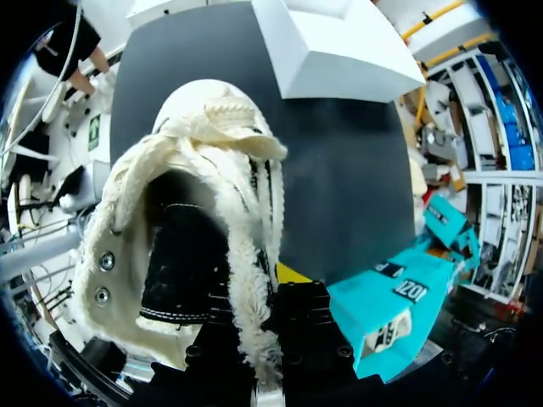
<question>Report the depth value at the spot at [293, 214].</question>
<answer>Estimated at 31.3 cm.</answer>
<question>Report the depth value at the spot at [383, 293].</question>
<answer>Estimated at 25.0 cm.</answer>
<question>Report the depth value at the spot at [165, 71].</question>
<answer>Estimated at 25.1 cm.</answer>
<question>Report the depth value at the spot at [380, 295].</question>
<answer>Estimated at 24.9 cm.</answer>
